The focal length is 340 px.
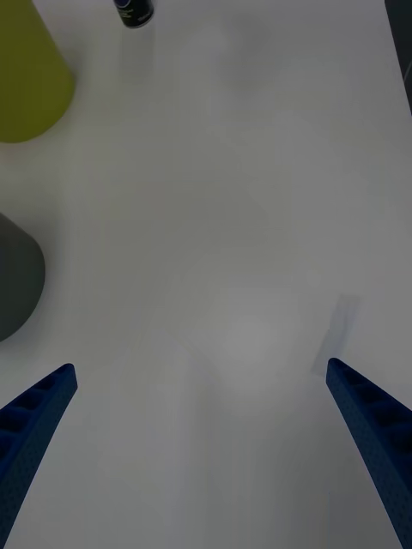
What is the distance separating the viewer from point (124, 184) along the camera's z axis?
0.44 meters

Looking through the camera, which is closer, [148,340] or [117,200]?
[148,340]

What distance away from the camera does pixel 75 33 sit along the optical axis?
540mm

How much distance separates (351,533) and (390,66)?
50.6cm

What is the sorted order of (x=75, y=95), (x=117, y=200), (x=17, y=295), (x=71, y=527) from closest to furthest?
1. (x=71, y=527)
2. (x=17, y=295)
3. (x=117, y=200)
4. (x=75, y=95)

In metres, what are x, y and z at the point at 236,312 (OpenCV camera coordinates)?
(0.033, 0.038, 0.357)

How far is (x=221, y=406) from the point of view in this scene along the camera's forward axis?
0.33 m

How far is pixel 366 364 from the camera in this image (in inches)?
12.33

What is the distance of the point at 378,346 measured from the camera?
1.037 feet

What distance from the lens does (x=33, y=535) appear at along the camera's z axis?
32.3 cm

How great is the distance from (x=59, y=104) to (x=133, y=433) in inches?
17.89

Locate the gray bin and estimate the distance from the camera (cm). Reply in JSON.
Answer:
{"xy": [13, 274], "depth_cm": 35.5}

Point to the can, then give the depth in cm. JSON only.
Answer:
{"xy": [136, 11], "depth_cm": 49.9}

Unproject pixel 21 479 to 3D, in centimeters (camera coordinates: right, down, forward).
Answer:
(-5.4, 6.0, 9.9)

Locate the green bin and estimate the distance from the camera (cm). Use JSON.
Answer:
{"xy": [26, 77], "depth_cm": 42.4}

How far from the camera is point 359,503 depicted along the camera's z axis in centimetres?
27.8

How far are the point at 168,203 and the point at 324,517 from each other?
0.35 m

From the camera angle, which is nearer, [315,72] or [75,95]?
[315,72]

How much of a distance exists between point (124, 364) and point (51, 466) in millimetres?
124

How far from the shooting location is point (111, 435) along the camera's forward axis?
1.118 feet
